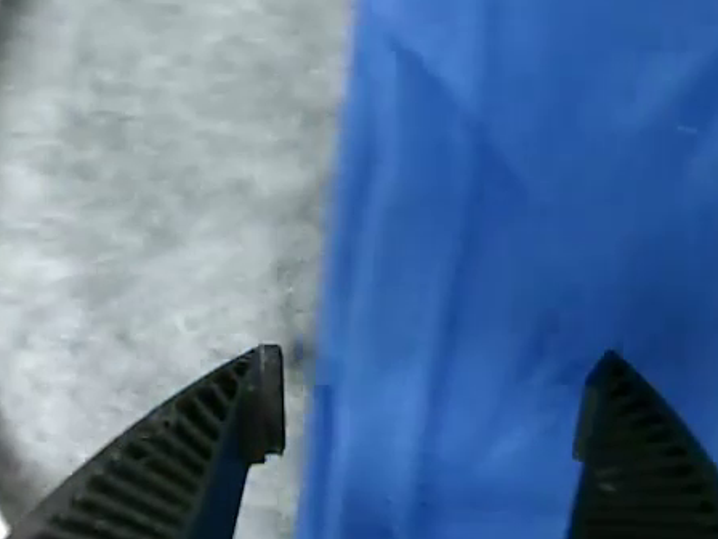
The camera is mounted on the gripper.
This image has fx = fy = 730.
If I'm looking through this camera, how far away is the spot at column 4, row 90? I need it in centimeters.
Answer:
10.4 centimeters
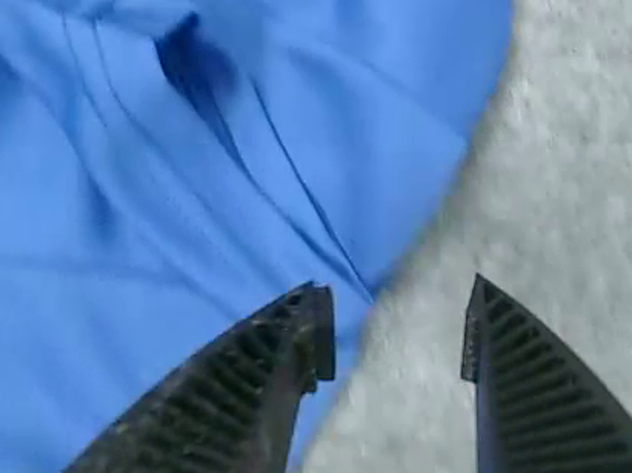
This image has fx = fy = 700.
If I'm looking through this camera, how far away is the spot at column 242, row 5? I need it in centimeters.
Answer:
19.0 centimeters
